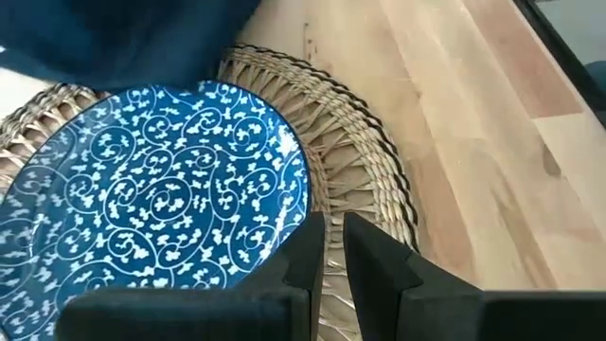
Which is at less depth: point column 390, row 45 or point column 192, row 239?
Point column 192, row 239 is nearer.

Which is the more faraway one, point column 483, row 326 or point column 123, row 279?
Point column 123, row 279.

what depth is point column 188, row 182 at
(Unit: cm)
I'd estimate 22.7 centimetres.

Between point column 192, row 239 and point column 303, row 107, how far is it (cm)?
Straight line: 14.2 centimetres.

Find which of point column 484, row 281 and point column 303, row 107 lies farther from the camera.
It's point column 303, row 107.

